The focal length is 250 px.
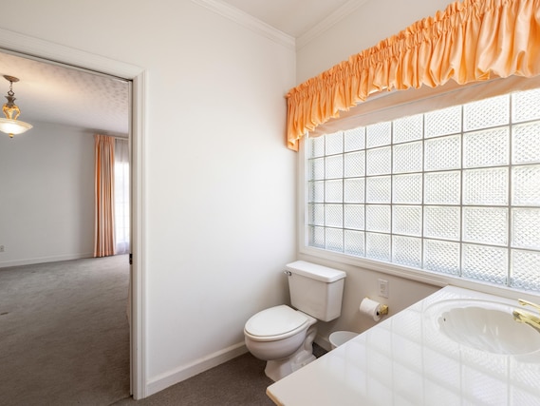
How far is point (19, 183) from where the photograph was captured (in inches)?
174

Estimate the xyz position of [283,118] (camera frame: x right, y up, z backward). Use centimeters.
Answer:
(12, 74, -217)

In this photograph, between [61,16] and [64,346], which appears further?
[64,346]

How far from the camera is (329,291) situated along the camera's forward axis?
1723mm

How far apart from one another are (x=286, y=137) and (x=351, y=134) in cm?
58

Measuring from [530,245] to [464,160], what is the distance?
49 centimetres

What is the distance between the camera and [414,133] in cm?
150

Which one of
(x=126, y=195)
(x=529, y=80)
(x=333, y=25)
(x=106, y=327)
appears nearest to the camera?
(x=529, y=80)

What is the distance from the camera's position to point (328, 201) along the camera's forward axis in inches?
80.5

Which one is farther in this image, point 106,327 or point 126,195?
point 126,195

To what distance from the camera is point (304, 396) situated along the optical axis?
23.0 inches

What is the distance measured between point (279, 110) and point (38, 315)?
3.23 metres

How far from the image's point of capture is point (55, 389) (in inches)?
66.1

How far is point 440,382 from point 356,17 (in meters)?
2.07

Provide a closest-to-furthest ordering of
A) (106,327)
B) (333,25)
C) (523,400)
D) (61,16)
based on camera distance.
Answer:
(523,400) → (61,16) → (333,25) → (106,327)

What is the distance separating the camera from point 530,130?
3.60 ft

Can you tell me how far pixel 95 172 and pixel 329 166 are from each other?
189 inches

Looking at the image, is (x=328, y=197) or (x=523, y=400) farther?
(x=328, y=197)

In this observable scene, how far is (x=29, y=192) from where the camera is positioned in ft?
14.7

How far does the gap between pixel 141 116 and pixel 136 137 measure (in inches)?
5.1

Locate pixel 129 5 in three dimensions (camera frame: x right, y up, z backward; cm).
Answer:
(-82, 116, -151)

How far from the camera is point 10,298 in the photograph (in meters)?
3.14

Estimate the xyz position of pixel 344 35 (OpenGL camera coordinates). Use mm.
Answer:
(551, 1218, -1790)
